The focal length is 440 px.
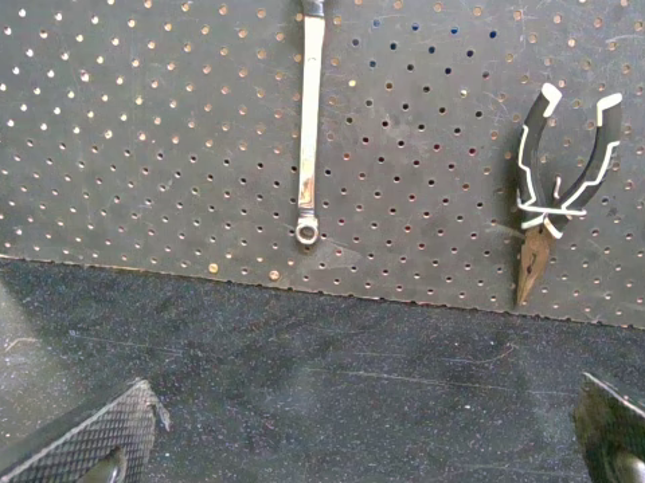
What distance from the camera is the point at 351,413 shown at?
26.7 centimetres

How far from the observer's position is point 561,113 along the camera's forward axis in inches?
11.36

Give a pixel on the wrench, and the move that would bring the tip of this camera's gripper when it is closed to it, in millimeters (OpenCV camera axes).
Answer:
[307, 121], offset (-18, -122, 217)

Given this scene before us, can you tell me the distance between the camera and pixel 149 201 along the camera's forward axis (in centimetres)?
36.1

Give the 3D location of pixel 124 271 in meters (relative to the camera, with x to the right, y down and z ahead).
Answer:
(-0.170, 0.026, 0.387)

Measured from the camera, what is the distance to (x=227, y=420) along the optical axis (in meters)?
0.262

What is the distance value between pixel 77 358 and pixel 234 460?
13.6 cm

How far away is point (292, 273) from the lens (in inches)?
14.43

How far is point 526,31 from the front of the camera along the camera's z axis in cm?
27.4

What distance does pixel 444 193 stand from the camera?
322mm

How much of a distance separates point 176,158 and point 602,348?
358 millimetres

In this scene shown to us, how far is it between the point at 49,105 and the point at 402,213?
0.279m

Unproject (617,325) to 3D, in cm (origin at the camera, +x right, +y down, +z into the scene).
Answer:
(24.5, 7.0, 34.2)

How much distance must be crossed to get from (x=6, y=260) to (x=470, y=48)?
0.415 metres

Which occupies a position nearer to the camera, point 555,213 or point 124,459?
point 124,459

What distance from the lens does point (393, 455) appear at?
9.57 inches

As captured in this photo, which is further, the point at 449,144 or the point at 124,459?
the point at 449,144
